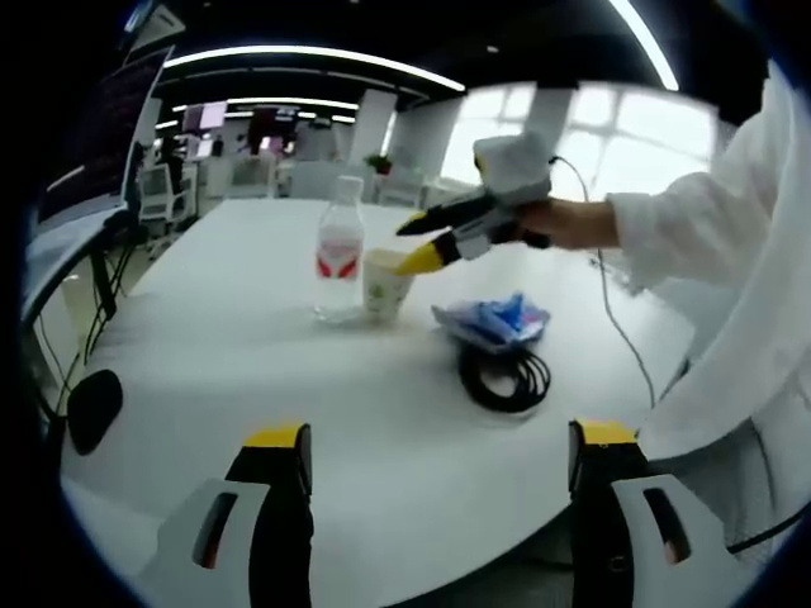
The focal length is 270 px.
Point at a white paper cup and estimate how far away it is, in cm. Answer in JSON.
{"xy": [387, 288], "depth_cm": 32.9}
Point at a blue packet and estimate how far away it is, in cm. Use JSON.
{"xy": [497, 328], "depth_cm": 30.8}
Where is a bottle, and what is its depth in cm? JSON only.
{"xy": [338, 246], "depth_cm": 27.5}
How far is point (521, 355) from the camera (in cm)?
33.8
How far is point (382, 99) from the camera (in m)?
4.285
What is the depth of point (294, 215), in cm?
71.8
